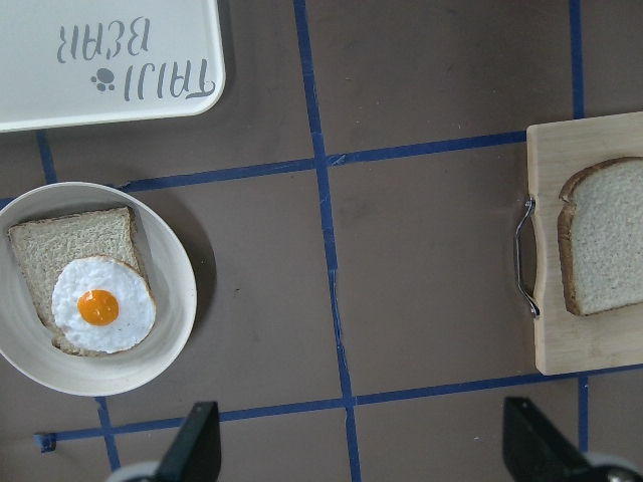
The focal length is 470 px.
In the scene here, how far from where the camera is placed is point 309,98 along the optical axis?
41.3 centimetres

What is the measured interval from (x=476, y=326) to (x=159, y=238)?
1.021ft

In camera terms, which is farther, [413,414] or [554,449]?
[413,414]

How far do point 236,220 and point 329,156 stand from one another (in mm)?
104

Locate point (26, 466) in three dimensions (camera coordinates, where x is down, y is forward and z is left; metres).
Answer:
(0.232, 0.476, 0.305)

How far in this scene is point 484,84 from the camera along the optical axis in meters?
0.413

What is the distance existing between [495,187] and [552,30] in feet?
0.467

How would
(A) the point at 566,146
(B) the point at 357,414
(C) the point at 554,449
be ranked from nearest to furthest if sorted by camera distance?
(C) the point at 554,449 → (A) the point at 566,146 → (B) the point at 357,414

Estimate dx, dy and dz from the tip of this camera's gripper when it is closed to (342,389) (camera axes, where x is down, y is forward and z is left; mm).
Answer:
(89, 304, -7)

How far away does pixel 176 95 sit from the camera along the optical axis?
0.410m

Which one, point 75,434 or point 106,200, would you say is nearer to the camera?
point 106,200

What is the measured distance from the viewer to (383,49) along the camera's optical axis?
0.407 m

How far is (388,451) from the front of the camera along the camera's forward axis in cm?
47.7

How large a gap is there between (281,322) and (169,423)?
156 mm

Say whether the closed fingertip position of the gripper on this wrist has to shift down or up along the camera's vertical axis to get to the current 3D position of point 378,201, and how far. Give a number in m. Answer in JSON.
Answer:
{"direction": "up", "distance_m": 0.094}

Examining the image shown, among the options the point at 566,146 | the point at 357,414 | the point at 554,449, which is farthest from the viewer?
the point at 357,414

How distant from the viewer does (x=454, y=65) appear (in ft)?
1.345

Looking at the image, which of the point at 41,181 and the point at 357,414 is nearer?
the point at 41,181

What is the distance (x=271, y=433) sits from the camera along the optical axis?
47.2cm

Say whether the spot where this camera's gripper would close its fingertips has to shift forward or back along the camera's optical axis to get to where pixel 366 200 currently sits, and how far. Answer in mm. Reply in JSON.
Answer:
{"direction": "forward", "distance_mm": 270}

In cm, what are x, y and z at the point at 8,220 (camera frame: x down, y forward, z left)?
(-1.8, 41.1, 27.8)

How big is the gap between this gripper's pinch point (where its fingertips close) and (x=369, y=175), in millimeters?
292

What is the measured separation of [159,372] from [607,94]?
47.8cm

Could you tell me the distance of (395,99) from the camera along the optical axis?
414mm

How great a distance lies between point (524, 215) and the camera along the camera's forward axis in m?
0.430

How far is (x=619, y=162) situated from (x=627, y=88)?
72 mm

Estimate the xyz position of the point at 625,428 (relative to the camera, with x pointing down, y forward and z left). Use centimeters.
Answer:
(19.2, 47.6, -31.0)
